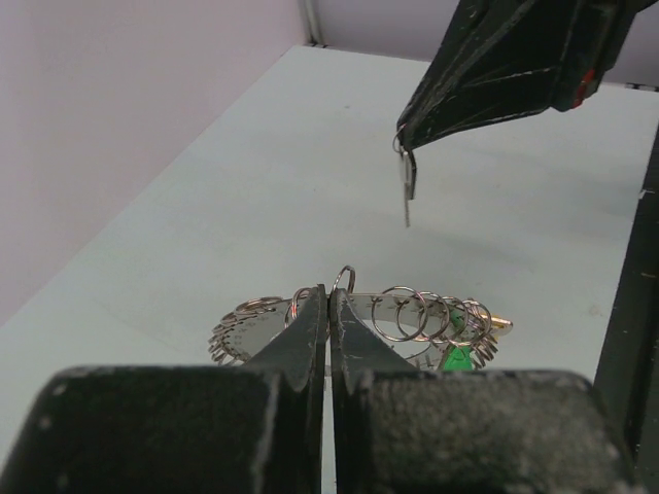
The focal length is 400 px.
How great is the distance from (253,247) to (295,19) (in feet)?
1.96

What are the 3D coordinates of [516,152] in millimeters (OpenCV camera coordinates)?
(269, -142, 586)

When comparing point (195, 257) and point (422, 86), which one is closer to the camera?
point (422, 86)

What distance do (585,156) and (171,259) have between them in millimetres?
610

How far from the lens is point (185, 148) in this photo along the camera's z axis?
0.75 metres

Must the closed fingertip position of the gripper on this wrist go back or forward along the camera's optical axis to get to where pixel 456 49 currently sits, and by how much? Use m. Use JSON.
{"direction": "forward", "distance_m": 0.039}

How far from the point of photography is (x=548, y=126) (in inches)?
23.89

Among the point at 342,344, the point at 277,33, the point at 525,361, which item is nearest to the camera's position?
the point at 342,344

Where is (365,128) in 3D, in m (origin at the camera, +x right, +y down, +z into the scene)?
(0.055, -0.208, 0.684)

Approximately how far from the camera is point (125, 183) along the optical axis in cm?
67.1

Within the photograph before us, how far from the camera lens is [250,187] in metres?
0.65

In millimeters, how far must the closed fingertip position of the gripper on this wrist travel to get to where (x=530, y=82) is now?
154

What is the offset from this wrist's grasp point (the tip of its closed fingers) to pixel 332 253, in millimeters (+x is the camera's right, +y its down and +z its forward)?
(1, -13, 390)

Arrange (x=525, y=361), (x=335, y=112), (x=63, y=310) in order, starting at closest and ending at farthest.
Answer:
1. (x=525, y=361)
2. (x=63, y=310)
3. (x=335, y=112)

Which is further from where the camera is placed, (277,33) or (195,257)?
(277,33)

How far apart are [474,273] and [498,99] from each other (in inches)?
12.04

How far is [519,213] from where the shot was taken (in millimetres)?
522

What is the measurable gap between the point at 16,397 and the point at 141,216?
299 mm

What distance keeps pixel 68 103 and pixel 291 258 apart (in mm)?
384

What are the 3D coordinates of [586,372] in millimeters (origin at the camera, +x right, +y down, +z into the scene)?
(250, 120, 393)

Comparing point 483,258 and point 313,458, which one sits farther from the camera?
point 483,258

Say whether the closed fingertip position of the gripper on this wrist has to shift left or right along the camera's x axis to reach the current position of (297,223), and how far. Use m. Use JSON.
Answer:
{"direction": "left", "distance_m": 0.050}

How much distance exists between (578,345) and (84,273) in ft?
2.17

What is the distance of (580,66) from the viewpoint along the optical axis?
0.19 metres

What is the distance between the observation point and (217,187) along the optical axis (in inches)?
26.19

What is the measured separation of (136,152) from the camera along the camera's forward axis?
67.1 centimetres

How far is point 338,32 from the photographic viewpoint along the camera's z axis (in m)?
0.91
